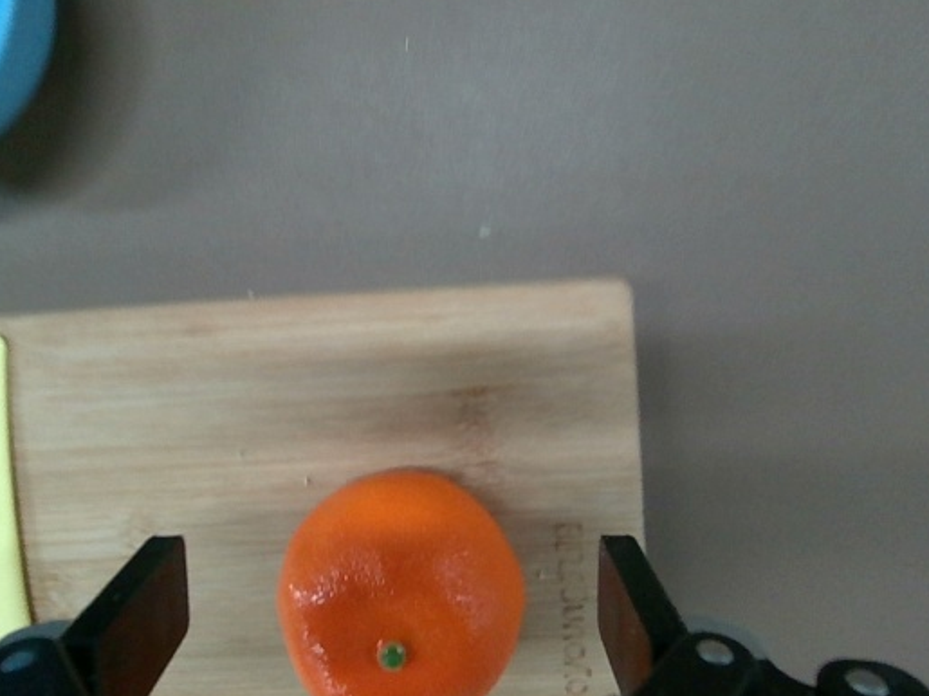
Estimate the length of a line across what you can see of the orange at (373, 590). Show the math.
Actual size ≈ 7.5 cm
Edges: (278, 590), (524, 590)
Size in pixels = 524 - 278 = 246 px
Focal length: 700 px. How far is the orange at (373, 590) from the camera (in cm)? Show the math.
Depth = focal length · actual size / size in pixels = 700 · 7.5 / 246 = 21.3 cm
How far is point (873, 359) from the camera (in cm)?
24.8
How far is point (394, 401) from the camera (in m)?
0.246
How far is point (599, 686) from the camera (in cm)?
24.9
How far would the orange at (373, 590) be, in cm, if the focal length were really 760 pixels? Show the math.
Depth = focal length · actual size / size in pixels = 760 · 7.5 / 246 = 23.2 cm
